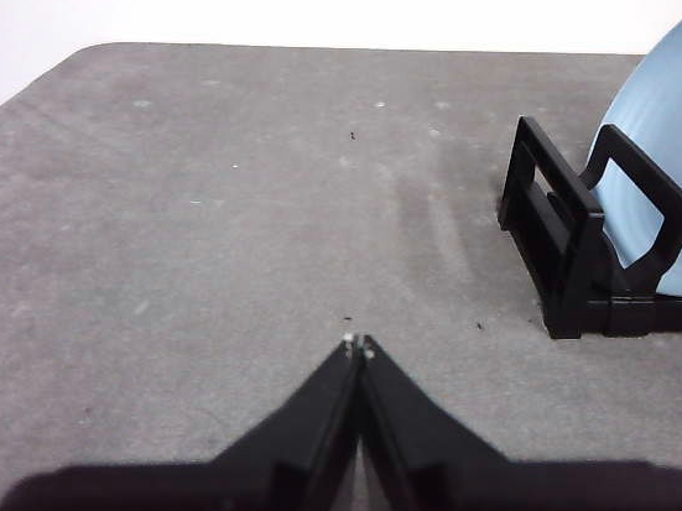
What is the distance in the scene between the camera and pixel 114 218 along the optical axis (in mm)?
391

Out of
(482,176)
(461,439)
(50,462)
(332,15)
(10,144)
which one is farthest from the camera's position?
(332,15)

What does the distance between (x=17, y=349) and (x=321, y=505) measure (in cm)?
26.1

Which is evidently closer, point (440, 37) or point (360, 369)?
point (360, 369)

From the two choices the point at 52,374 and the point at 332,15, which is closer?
the point at 52,374

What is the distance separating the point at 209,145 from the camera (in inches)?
19.28

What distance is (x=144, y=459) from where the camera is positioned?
0.791 ft

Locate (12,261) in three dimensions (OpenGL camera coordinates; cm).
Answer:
(-19.9, -0.4, -35.0)

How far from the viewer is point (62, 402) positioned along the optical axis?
265mm

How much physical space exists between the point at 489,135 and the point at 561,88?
0.553 ft

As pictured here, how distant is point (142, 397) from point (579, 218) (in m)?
0.223

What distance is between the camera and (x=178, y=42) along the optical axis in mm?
751

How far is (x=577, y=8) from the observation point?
714 mm

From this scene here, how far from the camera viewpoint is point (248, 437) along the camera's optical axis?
8.7 cm

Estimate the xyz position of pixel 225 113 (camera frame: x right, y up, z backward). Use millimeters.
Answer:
(-112, 139, -549)

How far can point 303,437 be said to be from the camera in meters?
0.086

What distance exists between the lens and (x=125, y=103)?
56.6cm

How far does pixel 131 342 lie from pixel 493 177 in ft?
0.981

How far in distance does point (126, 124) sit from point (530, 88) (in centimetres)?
42.5

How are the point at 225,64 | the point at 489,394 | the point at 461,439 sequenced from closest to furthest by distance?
the point at 461,439, the point at 489,394, the point at 225,64

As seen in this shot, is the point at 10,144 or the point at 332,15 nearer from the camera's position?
the point at 10,144

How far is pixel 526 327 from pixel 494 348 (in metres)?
0.027

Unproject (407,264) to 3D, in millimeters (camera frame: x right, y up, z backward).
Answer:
(42, -5, -354)
